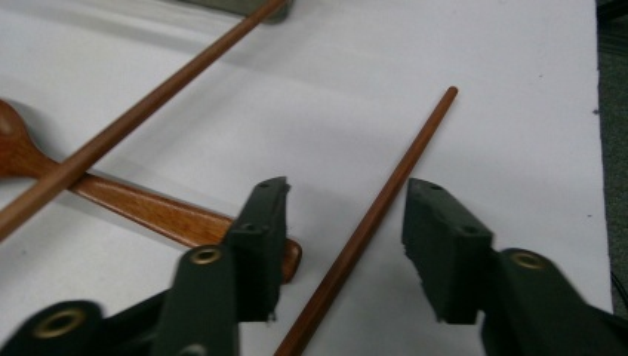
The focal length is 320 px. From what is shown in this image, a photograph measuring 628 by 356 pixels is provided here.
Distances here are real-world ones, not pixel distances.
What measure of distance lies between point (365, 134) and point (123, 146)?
10.4 cm

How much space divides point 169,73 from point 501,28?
0.17 metres

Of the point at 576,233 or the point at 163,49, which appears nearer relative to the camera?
the point at 576,233

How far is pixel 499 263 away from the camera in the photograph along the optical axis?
0.06 metres

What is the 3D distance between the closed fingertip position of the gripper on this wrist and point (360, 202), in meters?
0.02

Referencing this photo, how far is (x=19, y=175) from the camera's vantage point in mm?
125

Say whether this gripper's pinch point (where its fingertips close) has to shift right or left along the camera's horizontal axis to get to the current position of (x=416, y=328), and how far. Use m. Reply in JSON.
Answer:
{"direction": "right", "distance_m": 0.025}

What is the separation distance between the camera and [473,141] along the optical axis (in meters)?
0.14

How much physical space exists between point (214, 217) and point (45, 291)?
0.208 feet

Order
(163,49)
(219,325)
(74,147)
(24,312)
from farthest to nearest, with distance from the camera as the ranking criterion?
1. (163,49)
2. (74,147)
3. (24,312)
4. (219,325)

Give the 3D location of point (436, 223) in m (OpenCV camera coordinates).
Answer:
(0.029, 0.011, 0.075)

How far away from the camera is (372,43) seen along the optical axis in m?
0.16

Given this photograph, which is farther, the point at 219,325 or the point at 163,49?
the point at 163,49

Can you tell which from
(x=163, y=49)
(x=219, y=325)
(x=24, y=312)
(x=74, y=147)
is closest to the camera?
(x=219, y=325)

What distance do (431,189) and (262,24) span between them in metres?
0.13

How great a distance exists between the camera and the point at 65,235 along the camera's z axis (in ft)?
0.40

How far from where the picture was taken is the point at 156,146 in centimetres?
13.7

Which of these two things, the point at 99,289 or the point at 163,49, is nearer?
the point at 99,289

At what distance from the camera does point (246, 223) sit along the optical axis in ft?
0.23

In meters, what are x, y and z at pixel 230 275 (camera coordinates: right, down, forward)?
(-0.016, 0.018, 0.060)

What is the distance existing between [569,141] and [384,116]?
7.7cm

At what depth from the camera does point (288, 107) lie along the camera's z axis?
14.4cm

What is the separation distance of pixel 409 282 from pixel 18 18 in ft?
0.77

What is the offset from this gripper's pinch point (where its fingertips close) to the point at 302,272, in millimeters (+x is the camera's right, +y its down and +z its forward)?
(-13, 27, 2)

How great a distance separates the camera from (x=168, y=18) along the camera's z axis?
0.17m

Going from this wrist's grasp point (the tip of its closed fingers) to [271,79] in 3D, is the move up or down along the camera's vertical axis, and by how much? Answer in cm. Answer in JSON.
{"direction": "up", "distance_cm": 5.3}

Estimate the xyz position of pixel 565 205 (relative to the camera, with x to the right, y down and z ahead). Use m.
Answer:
(0.096, 0.010, 0.122)
